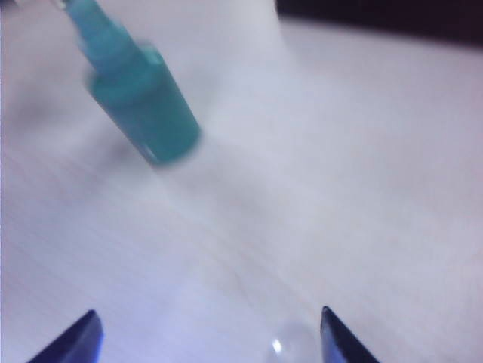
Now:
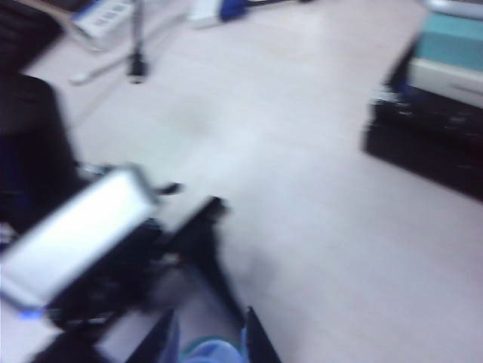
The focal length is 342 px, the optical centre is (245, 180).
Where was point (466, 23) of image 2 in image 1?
out of view
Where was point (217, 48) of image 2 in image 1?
out of view
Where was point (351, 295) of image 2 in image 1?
[262, 117]
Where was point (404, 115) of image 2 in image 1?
out of view
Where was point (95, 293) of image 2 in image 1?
out of view
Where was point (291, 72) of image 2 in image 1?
out of view
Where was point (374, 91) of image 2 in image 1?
out of view
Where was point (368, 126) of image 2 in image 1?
out of view
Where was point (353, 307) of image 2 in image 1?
[264, 125]
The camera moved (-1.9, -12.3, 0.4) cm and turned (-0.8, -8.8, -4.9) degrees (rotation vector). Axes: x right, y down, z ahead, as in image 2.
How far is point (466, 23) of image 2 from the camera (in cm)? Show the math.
Same point in image 1: out of view, so can't triangulate
Estimated depth ≈ 19.6 cm
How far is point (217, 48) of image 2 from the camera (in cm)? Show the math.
Same point in image 1: out of view, so can't triangulate
Estimated depth ≈ 41.9 cm
